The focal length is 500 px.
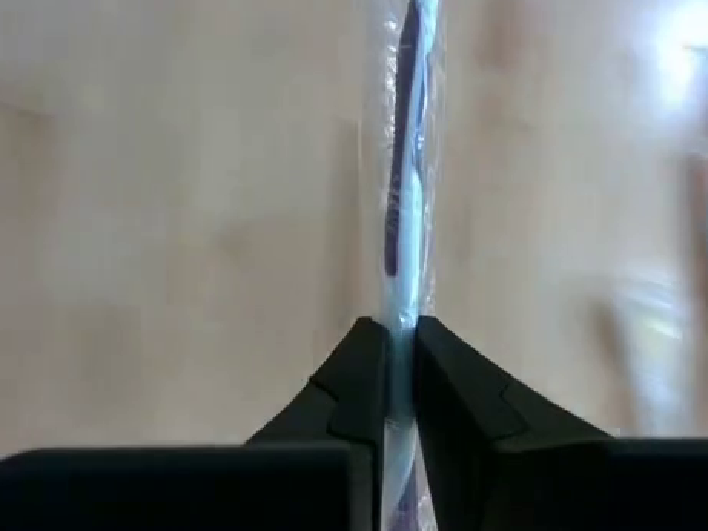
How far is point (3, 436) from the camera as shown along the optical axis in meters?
0.142

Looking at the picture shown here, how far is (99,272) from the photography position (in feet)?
0.490

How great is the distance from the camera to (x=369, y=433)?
6.1 centimetres

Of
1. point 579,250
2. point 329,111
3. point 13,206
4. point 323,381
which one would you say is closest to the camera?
point 323,381

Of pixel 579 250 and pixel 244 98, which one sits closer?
pixel 244 98

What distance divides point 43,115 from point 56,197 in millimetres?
24

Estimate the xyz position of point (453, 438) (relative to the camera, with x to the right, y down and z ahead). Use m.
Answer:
(0.014, 0.025, 0.072)

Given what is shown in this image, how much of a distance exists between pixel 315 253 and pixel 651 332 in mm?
148

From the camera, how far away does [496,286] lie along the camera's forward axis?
0.188m

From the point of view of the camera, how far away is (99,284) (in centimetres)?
14.9

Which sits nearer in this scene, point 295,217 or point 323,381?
point 323,381

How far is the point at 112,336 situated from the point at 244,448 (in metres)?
0.132

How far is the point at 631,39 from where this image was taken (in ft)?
0.680

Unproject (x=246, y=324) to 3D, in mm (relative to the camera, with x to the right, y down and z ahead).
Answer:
(-35, 19, 162)

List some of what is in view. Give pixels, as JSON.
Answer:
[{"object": "wrapped toothbrush", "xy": [403, 217]}]

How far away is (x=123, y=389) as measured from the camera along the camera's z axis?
0.496ft

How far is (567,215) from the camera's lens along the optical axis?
19.7 cm

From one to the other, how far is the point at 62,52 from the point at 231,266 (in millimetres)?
80
